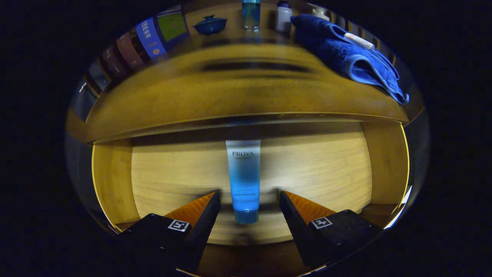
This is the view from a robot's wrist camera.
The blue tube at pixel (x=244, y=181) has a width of 3.3 cm.
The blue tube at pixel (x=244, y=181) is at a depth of 13.1 cm.
